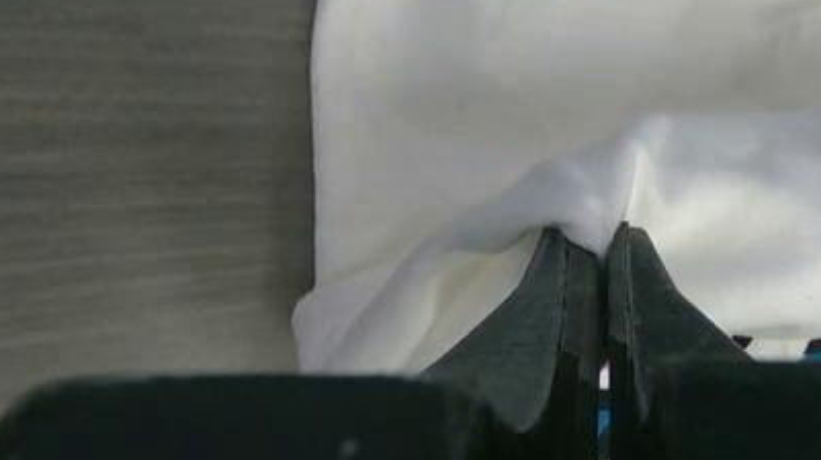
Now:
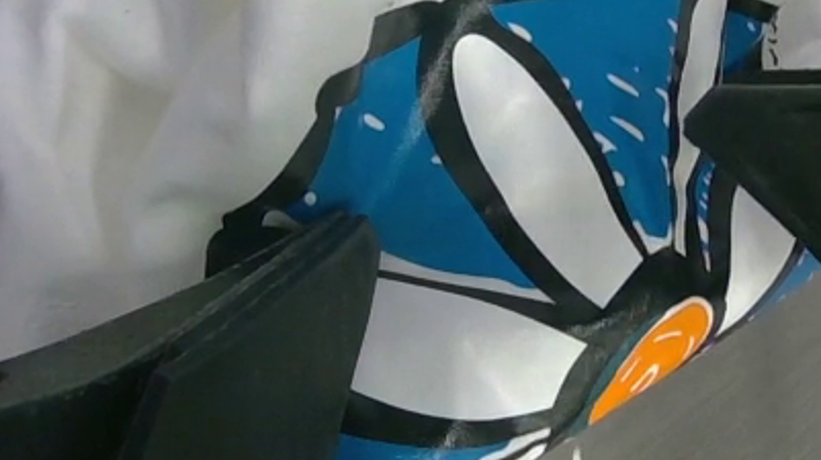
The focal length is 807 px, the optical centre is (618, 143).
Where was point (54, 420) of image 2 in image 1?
on the gripper
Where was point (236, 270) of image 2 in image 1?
on the gripper
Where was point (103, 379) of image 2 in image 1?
on the gripper
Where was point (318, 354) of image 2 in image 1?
on the gripper
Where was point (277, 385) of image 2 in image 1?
on the gripper
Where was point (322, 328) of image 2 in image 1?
on the gripper
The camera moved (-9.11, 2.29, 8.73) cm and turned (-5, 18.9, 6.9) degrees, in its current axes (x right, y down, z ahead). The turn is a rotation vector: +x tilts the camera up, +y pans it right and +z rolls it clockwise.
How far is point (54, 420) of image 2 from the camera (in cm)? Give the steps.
Same point in image 1: it moves with the camera, so can't triangulate
Depth by eye ~ 6.5 cm
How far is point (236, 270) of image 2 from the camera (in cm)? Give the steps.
Same point in image 1: it moves with the camera, so can't triangulate
Depth by eye ~ 11.1 cm
